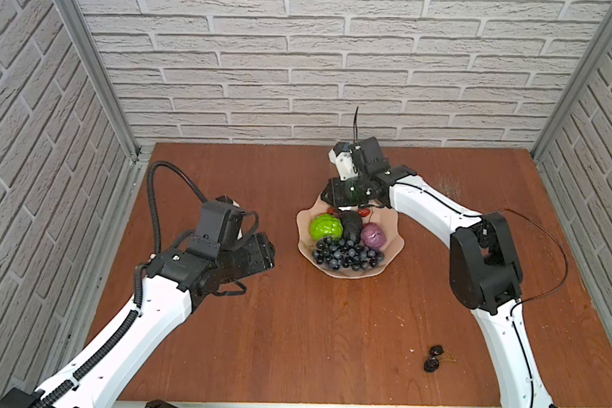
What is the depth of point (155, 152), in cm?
124.1
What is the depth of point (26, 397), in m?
0.408
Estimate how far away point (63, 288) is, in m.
0.940
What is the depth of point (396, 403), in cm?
81.8
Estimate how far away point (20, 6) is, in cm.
79.6
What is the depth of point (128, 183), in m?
1.202
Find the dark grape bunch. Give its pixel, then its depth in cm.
(337, 254), 91.9 cm
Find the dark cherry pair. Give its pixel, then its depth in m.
(432, 363), 0.836 m
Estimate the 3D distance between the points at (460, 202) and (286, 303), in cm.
53.9
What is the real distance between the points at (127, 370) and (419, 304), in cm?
65.1
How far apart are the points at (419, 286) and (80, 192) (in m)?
0.824
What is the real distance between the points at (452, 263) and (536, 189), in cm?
67.0
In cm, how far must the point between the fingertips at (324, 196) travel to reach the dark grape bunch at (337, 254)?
17.9
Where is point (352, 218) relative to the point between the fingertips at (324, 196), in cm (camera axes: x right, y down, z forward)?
6.9, 5.3, -1.5
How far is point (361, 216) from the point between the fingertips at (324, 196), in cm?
10.4
